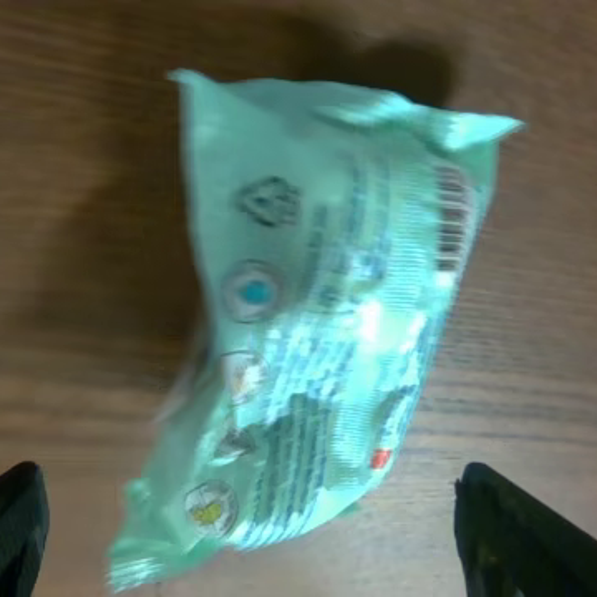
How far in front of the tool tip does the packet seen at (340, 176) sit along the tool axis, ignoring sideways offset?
about 3.3 cm

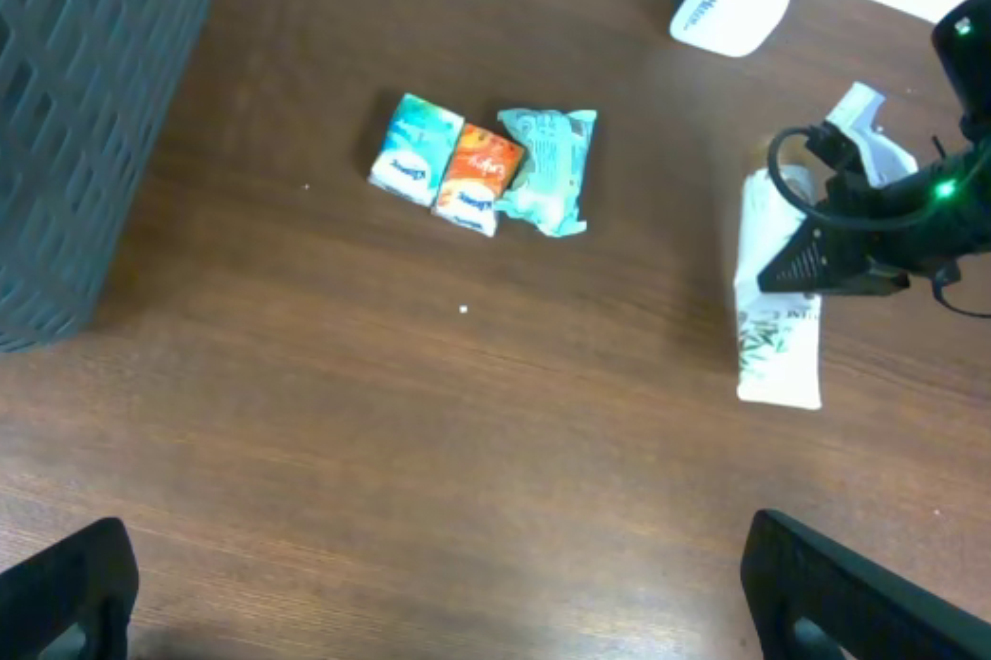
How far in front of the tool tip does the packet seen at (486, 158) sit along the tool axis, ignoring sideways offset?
about 40.8 cm

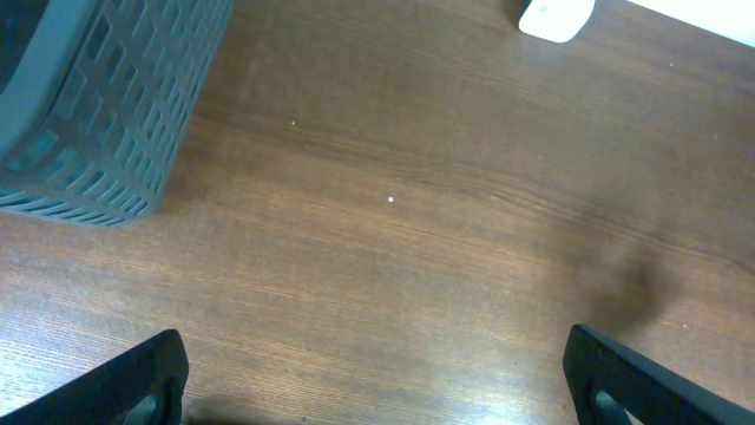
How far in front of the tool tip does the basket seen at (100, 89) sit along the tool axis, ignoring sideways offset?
about 18.1 cm

